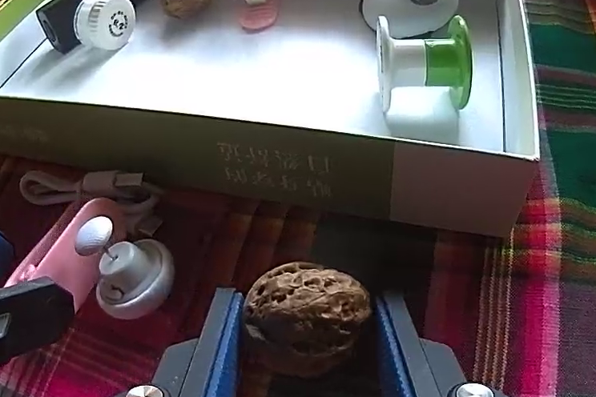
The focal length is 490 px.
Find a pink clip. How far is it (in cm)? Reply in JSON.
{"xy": [54, 258], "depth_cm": 12.7}
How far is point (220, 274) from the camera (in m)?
0.143
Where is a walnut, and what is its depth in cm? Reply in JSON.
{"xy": [308, 315], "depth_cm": 10.4}
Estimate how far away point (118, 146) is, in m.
0.152
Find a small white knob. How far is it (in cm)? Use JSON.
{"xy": [107, 16], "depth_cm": 20.9}
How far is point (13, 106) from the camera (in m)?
0.154
